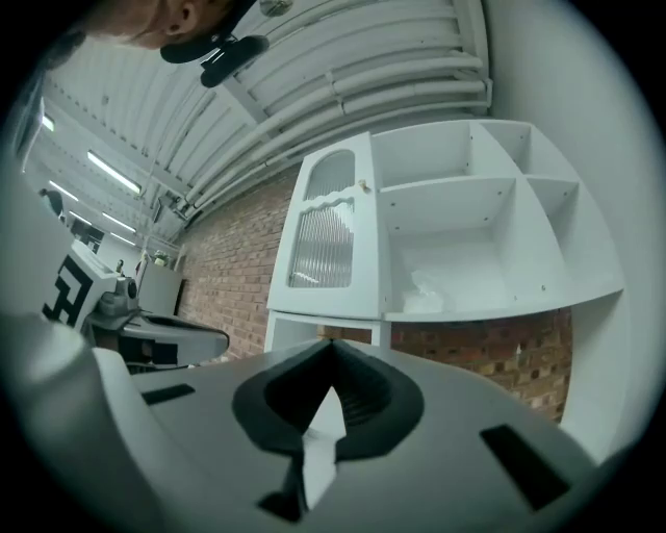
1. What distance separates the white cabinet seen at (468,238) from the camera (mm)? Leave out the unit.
430
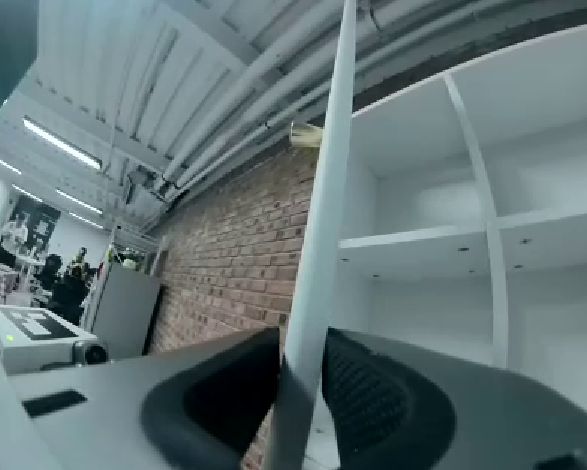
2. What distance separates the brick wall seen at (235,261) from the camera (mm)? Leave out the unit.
1175
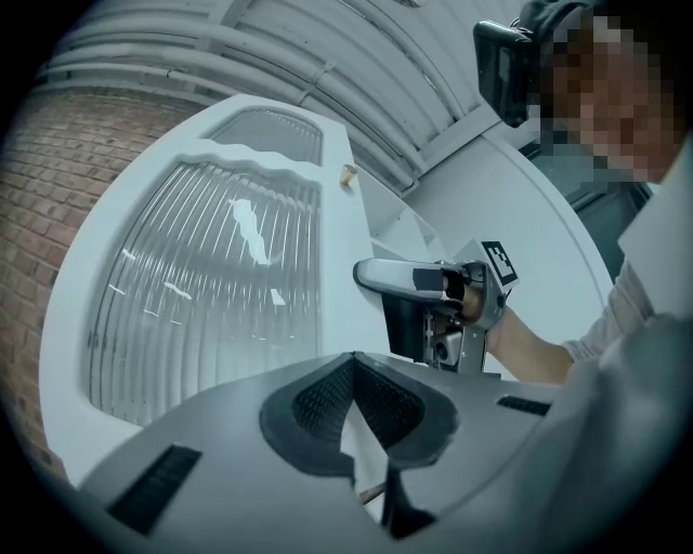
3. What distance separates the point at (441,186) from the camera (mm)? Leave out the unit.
1106
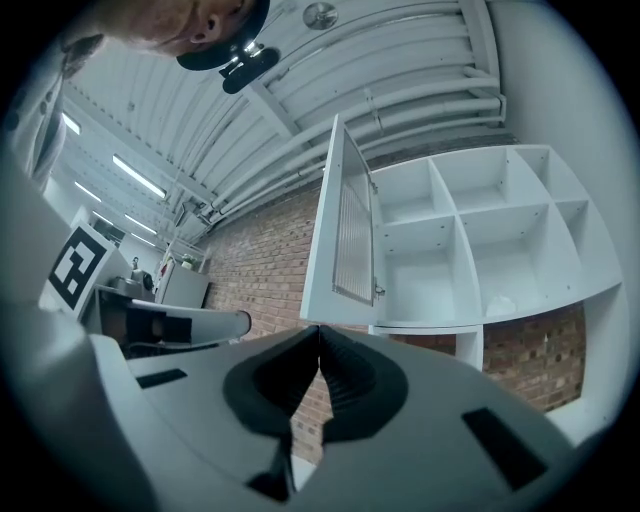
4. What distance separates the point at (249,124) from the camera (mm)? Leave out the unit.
1172
